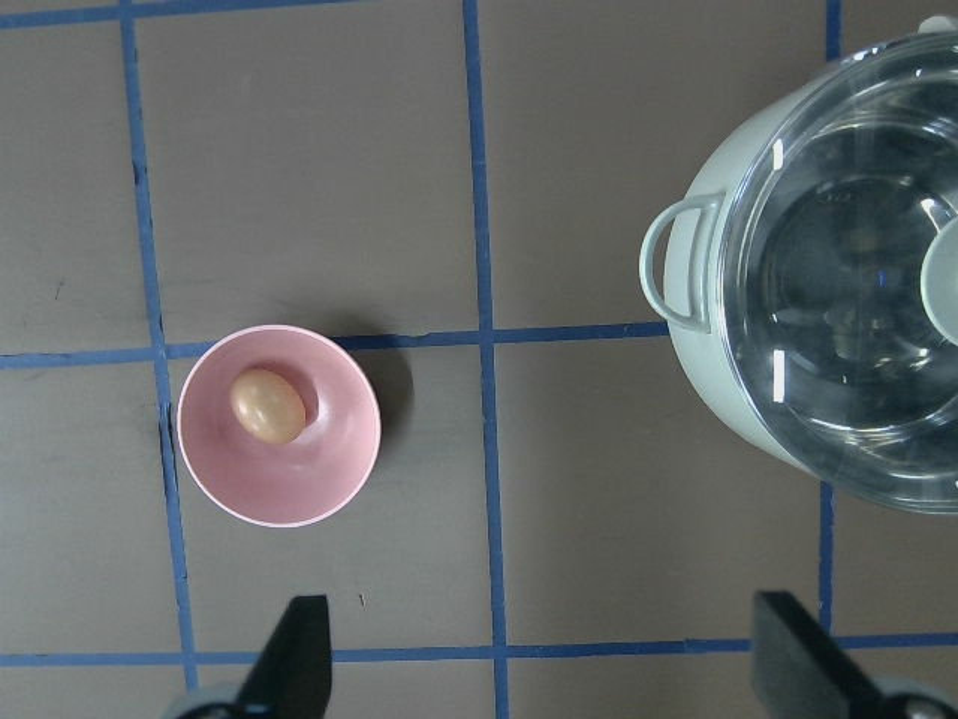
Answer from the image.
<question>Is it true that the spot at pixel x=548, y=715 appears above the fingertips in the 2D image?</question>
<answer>no</answer>
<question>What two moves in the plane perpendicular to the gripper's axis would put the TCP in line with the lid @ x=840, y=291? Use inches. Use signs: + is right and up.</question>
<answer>[8.4, 2.8]</answer>
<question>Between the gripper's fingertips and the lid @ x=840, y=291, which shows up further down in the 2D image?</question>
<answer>the gripper's fingertips</answer>
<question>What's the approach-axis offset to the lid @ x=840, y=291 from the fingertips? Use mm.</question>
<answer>287</answer>
